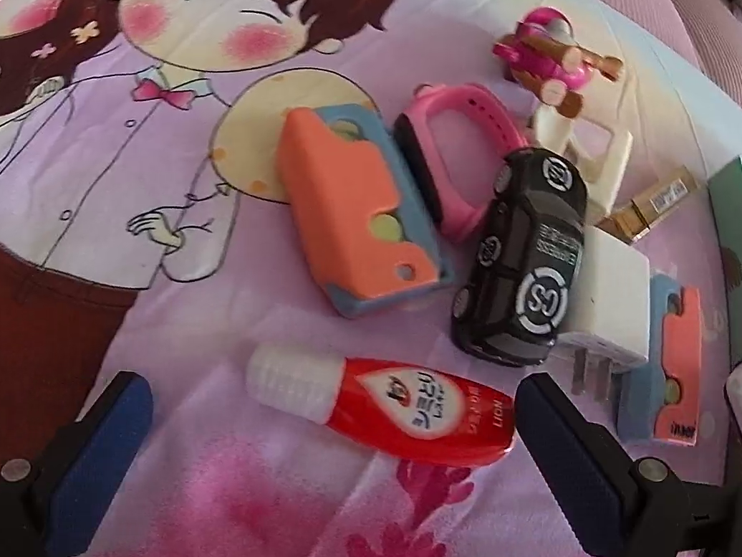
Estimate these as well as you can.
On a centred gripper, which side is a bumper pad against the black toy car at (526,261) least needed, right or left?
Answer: left
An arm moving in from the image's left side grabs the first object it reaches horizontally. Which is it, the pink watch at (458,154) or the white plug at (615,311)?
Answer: the pink watch
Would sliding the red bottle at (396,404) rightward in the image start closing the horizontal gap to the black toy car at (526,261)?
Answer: yes
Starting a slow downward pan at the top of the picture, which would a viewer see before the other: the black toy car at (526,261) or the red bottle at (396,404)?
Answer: the black toy car
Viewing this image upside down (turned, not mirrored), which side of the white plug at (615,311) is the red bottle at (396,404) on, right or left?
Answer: right
